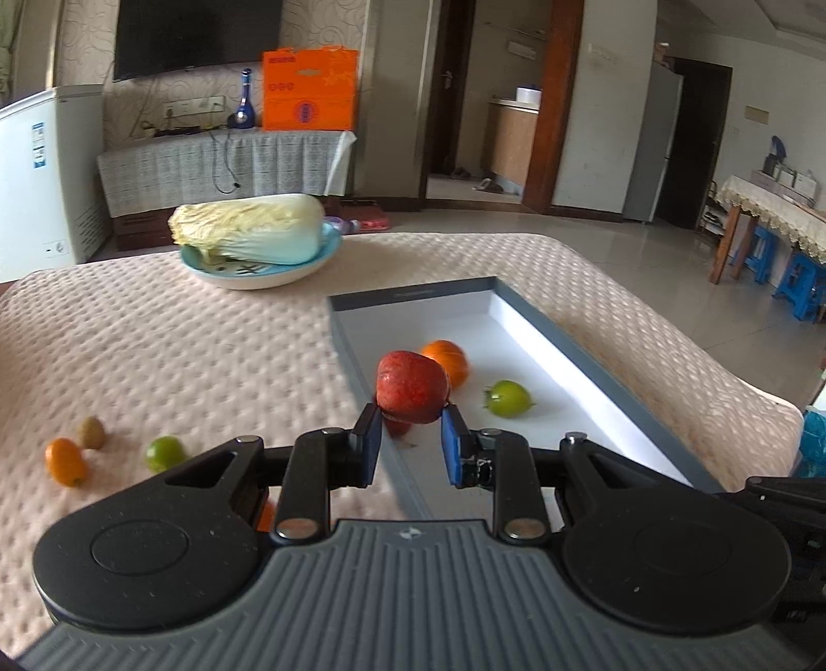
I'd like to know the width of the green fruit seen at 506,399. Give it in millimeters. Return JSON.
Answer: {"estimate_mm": 30}
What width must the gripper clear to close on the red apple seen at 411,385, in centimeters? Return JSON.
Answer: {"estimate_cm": 2.9}
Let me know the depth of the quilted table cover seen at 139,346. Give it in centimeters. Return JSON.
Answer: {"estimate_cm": 29.5}
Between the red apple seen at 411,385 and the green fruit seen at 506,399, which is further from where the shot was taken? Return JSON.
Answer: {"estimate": "green fruit"}
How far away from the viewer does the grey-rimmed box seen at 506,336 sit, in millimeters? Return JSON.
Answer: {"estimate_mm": 367}
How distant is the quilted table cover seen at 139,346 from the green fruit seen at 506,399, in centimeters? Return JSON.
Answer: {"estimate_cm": 32.5}
